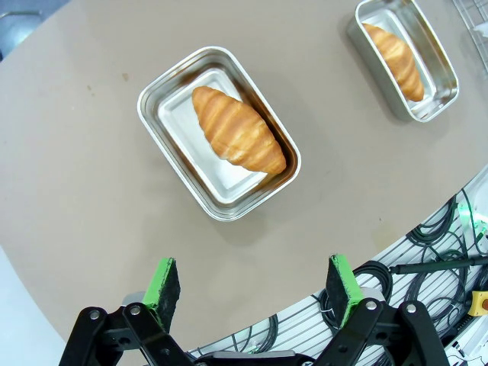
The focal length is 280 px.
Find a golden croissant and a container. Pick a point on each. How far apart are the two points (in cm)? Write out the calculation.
Golden croissant: at (236, 131), depth ≈ 31.0 cm
Container: at (227, 191), depth ≈ 36.5 cm
Offset in the image plane ≈ 7.0 cm
Depth offset = 36.5 - 31.0 = 5.5 cm
Straight-line distance = √(offset in the image plane² + depth offset²) = √(7.0² + 5.5²) = 8.9 cm
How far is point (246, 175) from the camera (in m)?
0.362
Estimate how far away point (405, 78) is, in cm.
31.8
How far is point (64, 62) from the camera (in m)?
0.325
